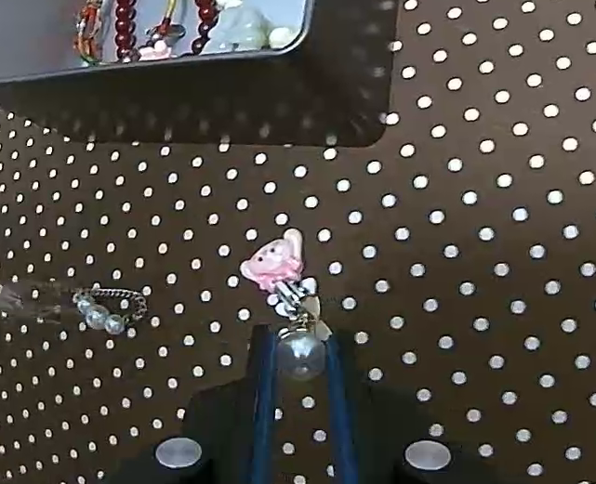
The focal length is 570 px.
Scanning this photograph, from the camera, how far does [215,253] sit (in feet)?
0.649

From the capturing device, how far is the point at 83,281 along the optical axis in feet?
0.721

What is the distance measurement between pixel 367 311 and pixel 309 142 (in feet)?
0.193

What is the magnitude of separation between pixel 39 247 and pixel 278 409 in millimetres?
129

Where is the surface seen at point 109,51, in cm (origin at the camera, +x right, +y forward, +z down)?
(-8.3, 23.2, -8.2)

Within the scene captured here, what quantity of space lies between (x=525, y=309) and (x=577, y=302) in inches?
0.61

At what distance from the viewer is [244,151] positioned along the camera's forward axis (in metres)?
0.200

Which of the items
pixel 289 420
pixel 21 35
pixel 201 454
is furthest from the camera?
pixel 21 35

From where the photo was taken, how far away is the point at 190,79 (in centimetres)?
14.5

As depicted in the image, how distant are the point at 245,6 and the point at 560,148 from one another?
118 mm

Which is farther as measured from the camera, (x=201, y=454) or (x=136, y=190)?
(x=136, y=190)

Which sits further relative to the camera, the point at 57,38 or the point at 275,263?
the point at 57,38

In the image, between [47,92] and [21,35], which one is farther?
[21,35]

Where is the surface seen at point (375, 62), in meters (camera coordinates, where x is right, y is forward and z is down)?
(0.023, 0.167, -0.054)

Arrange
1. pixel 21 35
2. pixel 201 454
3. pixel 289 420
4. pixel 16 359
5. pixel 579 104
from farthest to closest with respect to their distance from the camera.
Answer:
pixel 16 359 > pixel 21 35 > pixel 289 420 > pixel 579 104 > pixel 201 454

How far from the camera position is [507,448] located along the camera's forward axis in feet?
0.496

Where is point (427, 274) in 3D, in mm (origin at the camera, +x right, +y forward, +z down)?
(39, 169, 10)

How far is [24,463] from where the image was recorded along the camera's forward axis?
0.219 metres

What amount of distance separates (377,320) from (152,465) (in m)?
0.106

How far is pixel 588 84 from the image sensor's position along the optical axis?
0.515 ft

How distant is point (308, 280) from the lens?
0.182m

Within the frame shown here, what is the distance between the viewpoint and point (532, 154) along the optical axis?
0.530 feet

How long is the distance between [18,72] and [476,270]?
0.606 ft
